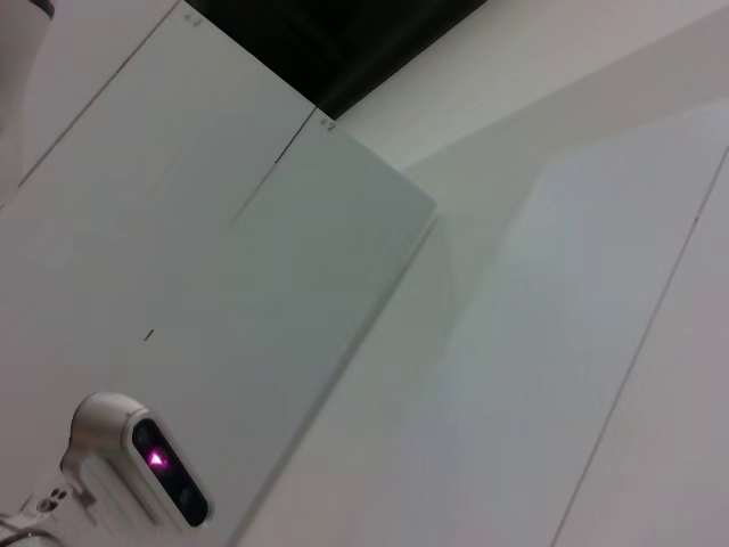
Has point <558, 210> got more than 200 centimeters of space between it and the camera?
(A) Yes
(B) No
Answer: (B)
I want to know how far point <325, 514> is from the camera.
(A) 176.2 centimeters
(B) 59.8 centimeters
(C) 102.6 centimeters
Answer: (C)
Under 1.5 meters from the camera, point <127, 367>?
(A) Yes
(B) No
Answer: (A)
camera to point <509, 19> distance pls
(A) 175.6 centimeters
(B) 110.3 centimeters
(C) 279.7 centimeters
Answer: (A)
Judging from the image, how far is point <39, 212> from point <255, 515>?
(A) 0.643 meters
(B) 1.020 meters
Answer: (A)
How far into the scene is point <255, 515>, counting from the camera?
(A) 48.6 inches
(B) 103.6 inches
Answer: (A)
